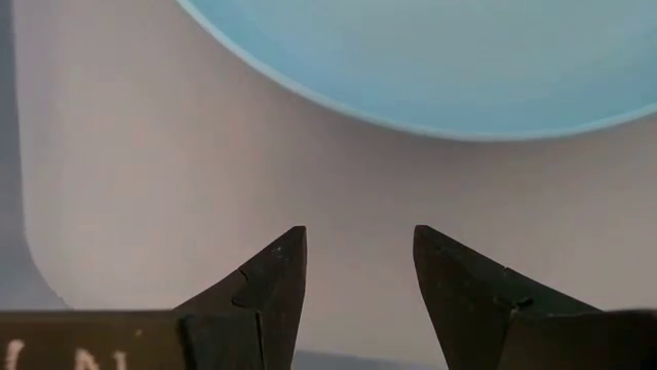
1. What's the range from the camera to pixel <76, 260> in mm? Reply in plain English.
It's 143 mm away.
2. I want to know how far pixel <479, 290> is from the camera. [mm] Reply in plain English.
67 mm, roughly.
3. How far away from the viewer does pixel <37, 93> sit in mm? Reply in plain English.
Close to 132 mm.
4. How much distance lies between pixel <479, 290> and pixel <559, 198>, point to point in mm? Reply in plain English.
They're about 93 mm apart.
5. What's the length of the vector from pixel <543, 251> to pixel <562, 141> in mm? Reply in plain English.
My estimate is 46 mm.
6. Checking: how far is pixel <76, 260> from pixel <69, 213> in mm? Reply in plain English.
Just about 21 mm.
